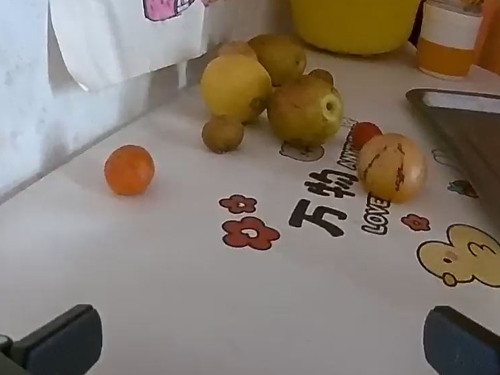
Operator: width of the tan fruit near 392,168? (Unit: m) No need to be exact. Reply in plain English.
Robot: It measures about 0.05 meters.
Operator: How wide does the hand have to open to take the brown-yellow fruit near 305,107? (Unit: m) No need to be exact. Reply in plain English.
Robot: Around 0.05 meters across.
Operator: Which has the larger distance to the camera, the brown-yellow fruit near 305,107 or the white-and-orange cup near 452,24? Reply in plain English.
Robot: The white-and-orange cup, by depth.
